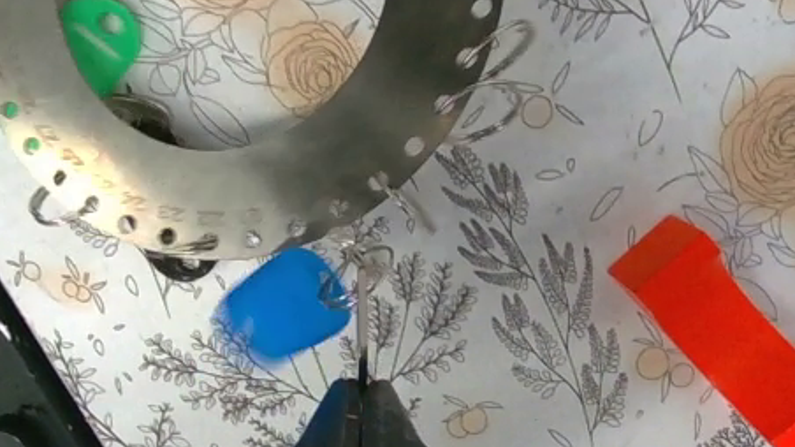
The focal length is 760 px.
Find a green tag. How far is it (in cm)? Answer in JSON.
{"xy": [102, 30], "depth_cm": 20.6}
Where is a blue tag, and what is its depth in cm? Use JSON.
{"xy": [284, 282], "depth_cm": 22.6}
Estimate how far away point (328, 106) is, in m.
0.200
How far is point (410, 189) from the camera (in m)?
0.226
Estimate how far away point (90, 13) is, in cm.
20.4
